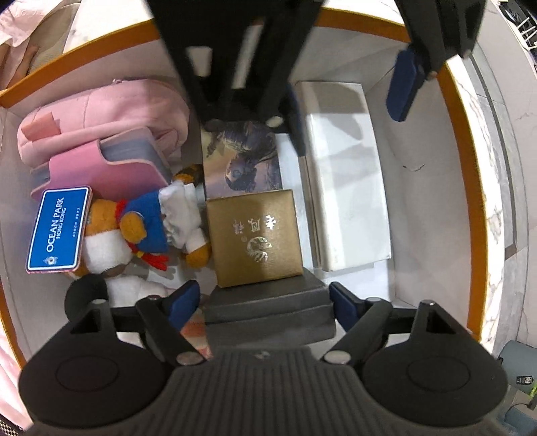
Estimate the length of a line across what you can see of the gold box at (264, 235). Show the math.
Real size ≈ 6.0 cm
Endpoints: (211, 244), (297, 231)
Apparent size = √((297 − 211)² + (244 − 231)²) = 87 px
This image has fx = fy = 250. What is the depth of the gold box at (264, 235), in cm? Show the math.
Distance = focal length × real size ÷ apparent size = 250 × 6.0 ÷ 87 = 17.2 cm
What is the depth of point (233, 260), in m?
0.17
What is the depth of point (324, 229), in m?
0.21
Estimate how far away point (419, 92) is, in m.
0.17
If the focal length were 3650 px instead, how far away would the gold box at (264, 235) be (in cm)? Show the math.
Distance = focal length × real size ÷ apparent size = 3650 × 6.0 ÷ 87 = 251.7 cm
